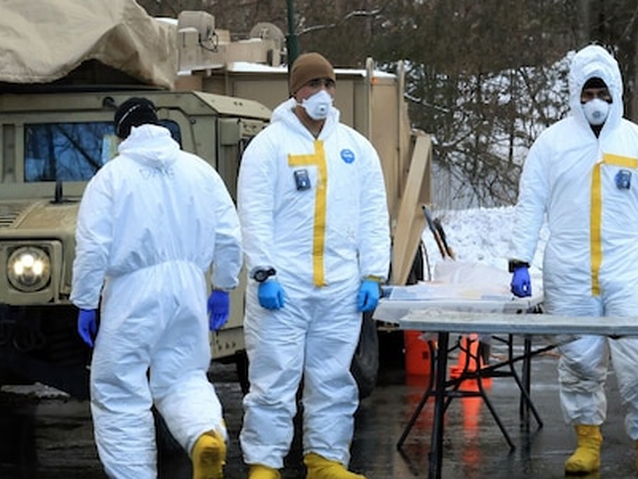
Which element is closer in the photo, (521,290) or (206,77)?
(521,290)

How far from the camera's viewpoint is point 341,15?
93.5 feet

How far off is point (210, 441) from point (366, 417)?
144 inches

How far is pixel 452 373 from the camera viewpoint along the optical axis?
45.5 feet

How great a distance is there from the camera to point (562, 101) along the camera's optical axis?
1235 inches

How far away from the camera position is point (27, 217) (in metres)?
10.5

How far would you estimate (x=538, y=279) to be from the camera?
21950 mm

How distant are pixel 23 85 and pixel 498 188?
19529mm

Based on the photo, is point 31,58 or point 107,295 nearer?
point 107,295

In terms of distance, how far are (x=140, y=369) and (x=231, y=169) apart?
8.05 feet

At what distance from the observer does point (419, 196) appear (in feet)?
48.9

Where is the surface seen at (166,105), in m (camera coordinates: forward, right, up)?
(10.96, -0.82, 0.72)

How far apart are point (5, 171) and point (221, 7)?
55.6 feet

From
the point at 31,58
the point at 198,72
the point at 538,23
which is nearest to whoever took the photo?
the point at 31,58

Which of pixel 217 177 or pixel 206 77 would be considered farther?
pixel 206 77

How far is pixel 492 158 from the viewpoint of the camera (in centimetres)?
2942

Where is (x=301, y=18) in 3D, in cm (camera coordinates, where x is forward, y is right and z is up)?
(2744, -24, 299)

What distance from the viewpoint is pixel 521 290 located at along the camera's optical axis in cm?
965

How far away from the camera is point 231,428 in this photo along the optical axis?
11.8 metres

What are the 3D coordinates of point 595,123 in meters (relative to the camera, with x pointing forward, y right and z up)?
(9.65, 1.32, 0.56)

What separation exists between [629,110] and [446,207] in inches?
136

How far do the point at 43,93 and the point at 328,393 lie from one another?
3.08m

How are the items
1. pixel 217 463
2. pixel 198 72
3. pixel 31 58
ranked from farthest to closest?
pixel 198 72, pixel 31 58, pixel 217 463
